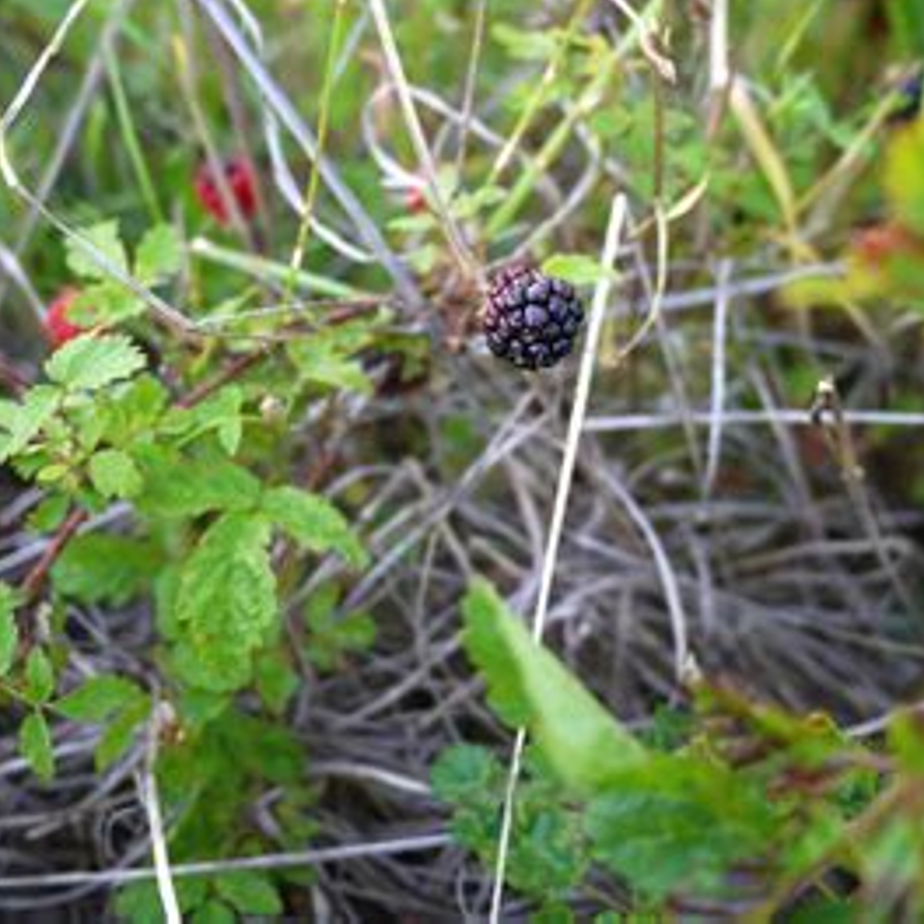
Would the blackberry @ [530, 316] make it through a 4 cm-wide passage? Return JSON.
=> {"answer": true}
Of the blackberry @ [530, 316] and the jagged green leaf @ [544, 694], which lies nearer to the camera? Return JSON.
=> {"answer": "jagged green leaf"}
